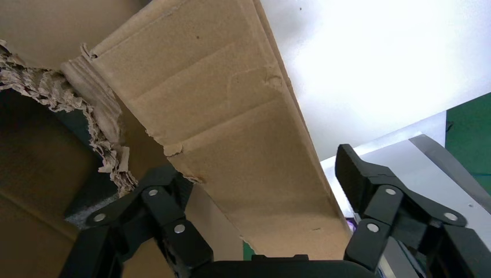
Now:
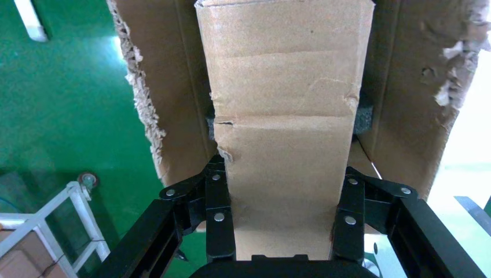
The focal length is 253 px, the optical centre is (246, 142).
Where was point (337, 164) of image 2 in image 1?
moved
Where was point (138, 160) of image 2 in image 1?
hidden
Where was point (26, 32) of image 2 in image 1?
out of view
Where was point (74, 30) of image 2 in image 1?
out of view
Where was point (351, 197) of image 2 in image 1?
on the gripper
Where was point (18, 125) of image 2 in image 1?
out of view
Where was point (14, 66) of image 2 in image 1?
out of view
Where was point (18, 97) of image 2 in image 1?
out of view
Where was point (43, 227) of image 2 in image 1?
out of view
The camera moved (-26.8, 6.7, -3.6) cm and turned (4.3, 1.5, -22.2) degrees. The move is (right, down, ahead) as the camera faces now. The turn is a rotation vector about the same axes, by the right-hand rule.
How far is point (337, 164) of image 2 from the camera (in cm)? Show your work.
Same point in image 1: it moved, so can't triangulate
Estimated depth ≈ 9.9 cm
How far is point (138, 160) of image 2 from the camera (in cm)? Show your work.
Same point in image 1: hidden, so can't triangulate
Estimated depth ≈ 143.7 cm
